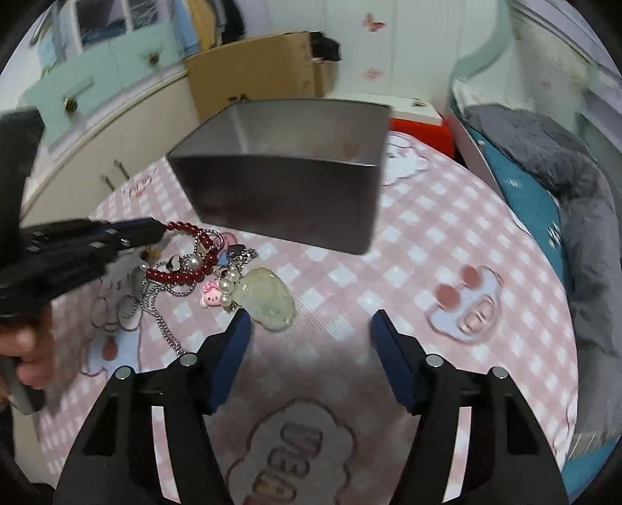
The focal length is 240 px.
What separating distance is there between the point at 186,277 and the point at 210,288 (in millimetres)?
26

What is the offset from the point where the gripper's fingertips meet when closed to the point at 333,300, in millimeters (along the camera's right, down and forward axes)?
(12, -9, 8)

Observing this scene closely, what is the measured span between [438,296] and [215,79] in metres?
0.990

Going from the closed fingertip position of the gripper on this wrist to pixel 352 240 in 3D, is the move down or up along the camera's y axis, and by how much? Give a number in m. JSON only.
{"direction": "up", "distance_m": 0.044}

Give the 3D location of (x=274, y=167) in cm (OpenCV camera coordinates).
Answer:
(-1.8, -4.4, 11.7)

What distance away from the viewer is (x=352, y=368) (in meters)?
0.113

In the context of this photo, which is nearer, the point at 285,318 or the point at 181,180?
the point at 285,318

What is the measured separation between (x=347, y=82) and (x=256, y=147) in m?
1.387

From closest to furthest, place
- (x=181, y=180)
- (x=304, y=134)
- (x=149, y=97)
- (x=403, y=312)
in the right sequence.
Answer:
(x=403, y=312) < (x=181, y=180) < (x=304, y=134) < (x=149, y=97)

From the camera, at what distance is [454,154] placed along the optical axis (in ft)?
3.588

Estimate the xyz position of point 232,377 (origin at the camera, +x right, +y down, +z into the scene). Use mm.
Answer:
(-32, 51, 86)

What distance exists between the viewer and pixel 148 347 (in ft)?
0.408

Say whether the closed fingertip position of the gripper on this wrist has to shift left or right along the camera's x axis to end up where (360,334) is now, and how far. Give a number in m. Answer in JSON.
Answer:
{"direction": "right", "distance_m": 0.026}

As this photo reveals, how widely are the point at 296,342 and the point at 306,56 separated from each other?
1061mm

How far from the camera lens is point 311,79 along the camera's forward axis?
2.852 ft

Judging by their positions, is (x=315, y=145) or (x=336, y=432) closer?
(x=336, y=432)

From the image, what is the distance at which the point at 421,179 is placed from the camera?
19.1 cm

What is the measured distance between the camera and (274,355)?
0.395 ft

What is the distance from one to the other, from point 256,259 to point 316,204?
5.8 centimetres

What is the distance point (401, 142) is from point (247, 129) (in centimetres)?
15.8

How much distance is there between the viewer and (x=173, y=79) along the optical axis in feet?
2.089

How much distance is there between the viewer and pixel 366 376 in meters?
0.110

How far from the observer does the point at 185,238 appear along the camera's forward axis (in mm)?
178

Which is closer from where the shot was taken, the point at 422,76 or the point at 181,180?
the point at 181,180

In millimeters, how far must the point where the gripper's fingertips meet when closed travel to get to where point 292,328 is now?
12

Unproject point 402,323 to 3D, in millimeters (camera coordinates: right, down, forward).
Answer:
(52, 40, 124)

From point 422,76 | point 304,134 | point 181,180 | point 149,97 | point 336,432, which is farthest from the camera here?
point 422,76
